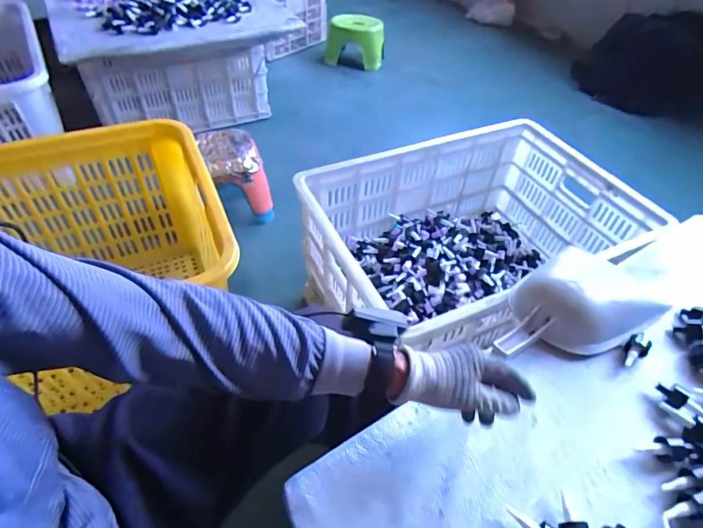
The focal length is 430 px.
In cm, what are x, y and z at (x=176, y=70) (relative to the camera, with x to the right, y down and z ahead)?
(-70.3, -77.7, 173.6)

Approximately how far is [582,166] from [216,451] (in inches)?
40.96

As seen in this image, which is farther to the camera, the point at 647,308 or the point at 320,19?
the point at 320,19

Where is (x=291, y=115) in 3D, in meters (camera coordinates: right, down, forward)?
(-0.291, -0.723, 2.106)

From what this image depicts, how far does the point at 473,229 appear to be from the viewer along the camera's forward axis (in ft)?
3.857

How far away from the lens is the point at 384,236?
118.4cm

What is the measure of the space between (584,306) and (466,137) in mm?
631

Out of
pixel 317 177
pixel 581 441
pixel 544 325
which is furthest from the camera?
pixel 317 177

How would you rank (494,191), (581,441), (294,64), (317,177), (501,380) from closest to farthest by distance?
(501,380), (581,441), (317,177), (494,191), (294,64)

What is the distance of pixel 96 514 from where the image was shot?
38.9 centimetres

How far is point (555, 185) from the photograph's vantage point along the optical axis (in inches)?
46.19

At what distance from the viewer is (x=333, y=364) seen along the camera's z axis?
1.468 feet

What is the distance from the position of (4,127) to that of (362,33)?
67.59 inches

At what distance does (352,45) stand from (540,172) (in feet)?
5.408

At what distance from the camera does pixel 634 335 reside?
0.652 metres

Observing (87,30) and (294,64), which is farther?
(294,64)

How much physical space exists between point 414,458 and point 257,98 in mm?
1751

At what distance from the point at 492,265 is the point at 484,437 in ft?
2.080

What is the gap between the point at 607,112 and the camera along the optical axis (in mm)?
2138

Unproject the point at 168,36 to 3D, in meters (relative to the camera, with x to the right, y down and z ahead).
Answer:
(-0.634, -0.790, 1.497)

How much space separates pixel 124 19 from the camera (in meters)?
1.513

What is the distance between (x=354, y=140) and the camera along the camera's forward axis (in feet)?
7.858

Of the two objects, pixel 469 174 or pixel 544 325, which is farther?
pixel 469 174
